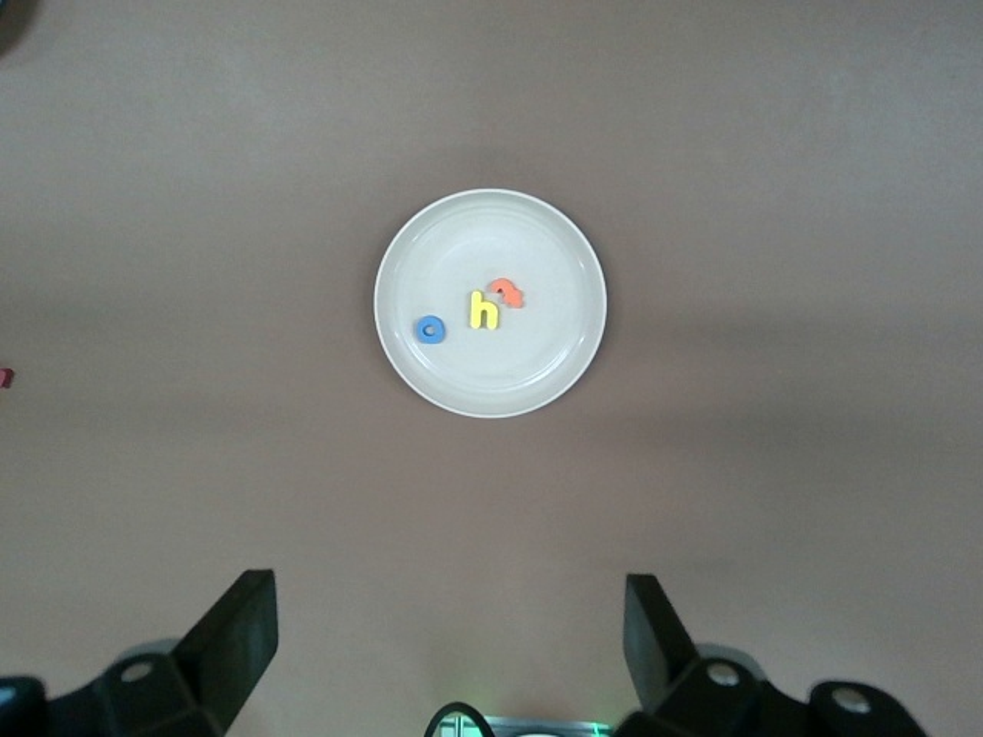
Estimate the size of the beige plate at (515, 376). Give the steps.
True size ~ 20.0 cm
Edge pixels: (374, 304), (607, 304)
Size in the image = 607 - 374 = 233 px
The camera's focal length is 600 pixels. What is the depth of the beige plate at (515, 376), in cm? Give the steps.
Depth = focal length * true size / size in the image = 600 * 20.0 / 233 = 51.5 cm
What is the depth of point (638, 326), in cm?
53.4
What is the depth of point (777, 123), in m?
0.480
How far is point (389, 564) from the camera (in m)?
0.618
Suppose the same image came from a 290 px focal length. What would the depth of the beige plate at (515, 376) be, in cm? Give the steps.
Depth = focal length * true size / size in the image = 290 * 20.0 / 233 = 24.9 cm
